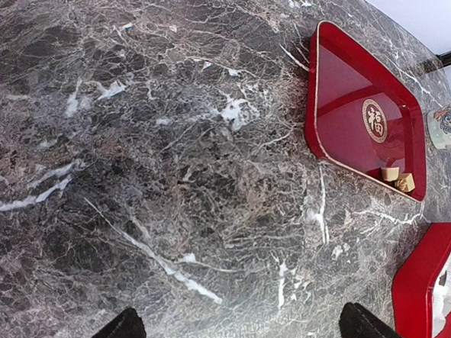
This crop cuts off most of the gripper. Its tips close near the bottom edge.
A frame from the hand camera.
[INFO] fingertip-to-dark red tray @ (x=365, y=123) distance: 10.3 inches
